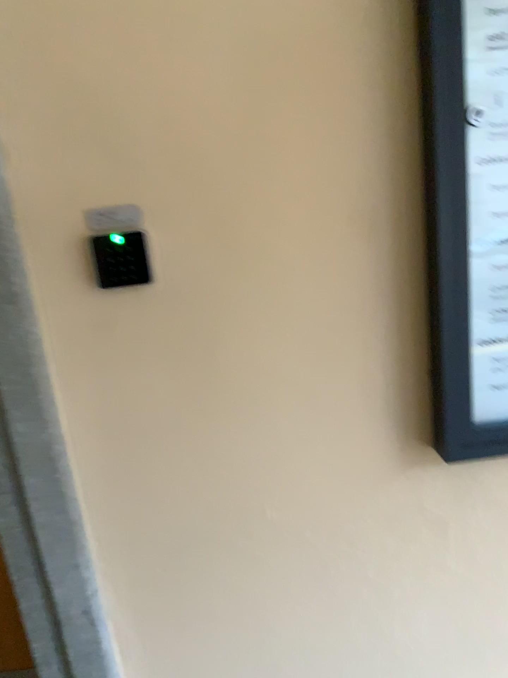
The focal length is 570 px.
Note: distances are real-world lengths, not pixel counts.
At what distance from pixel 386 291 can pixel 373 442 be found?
0.28 metres

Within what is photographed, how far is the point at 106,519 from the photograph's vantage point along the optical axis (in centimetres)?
102

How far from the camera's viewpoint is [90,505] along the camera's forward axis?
101 centimetres

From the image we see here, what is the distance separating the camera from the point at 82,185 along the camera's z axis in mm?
876

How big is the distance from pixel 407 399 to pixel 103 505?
578 mm

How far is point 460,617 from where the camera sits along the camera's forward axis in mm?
1130

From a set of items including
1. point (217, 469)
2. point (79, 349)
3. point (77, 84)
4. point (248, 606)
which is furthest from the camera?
point (248, 606)

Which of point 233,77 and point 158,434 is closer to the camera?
point 233,77

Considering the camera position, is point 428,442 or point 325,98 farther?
point 428,442

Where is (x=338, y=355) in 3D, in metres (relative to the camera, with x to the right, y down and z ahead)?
(0.15, 0.04, 0.98)

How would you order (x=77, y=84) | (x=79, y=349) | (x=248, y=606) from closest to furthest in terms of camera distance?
(x=77, y=84) < (x=79, y=349) < (x=248, y=606)

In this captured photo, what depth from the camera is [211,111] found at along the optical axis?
0.87 metres

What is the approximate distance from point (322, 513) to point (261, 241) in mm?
519

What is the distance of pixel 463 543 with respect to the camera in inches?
42.8

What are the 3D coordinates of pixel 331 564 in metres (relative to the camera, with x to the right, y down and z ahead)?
(0.15, 0.44, 1.08)

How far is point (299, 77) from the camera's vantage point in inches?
33.9

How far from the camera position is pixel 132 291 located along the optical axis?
3.03 ft

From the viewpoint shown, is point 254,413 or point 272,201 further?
point 254,413

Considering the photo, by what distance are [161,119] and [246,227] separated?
0.21 m

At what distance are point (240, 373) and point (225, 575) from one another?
402 millimetres

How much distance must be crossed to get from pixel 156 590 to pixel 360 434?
1.60 ft

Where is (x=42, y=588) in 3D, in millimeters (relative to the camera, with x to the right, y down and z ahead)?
(-377, 458, 1012)

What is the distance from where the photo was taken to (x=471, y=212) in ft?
2.98
